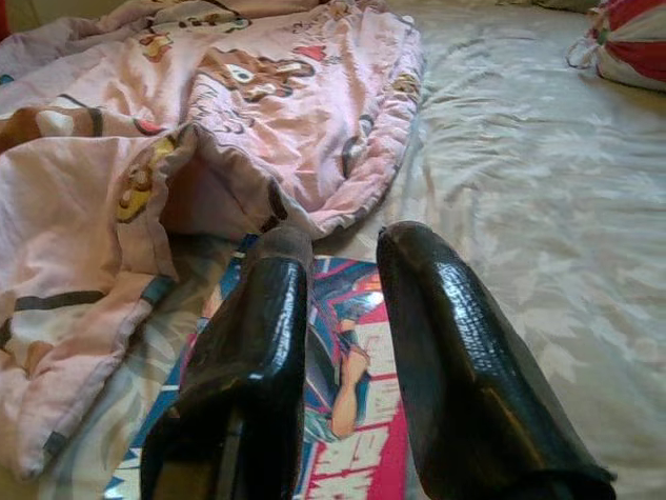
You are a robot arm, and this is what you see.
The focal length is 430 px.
What's the z-distance of the surface at [462, 81] from the camera in m? Just the number.
Answer:
0.707
how far away is the book cover located at [342, 376] from the camera in this shot
(Unit: m) Just the number.
Answer:
0.259
how much further is the surface at [382, 19] than the surface at [87, 295] from the cam
(Unit: m) Just the number.
Answer:
0.575
Tell me the distance from the viewpoint to the surface at [88, 197]. (Unit: m) Just the number.
Answer:
0.334
Along the viewing direction, how far away is the surface at [581, 196] in m? Just the number.
Answer:
0.447
I'd like the distance from the camera to the surface at [415, 191]. (Unit: m) Just the number.
Answer:
0.445
How far is it from the surface at [581, 196] over to the surface at [87, 295] in m? Just the number.
Answer:
0.472
distance from camera to the surface at [406, 211] in m? Just the number.
Answer:
0.417
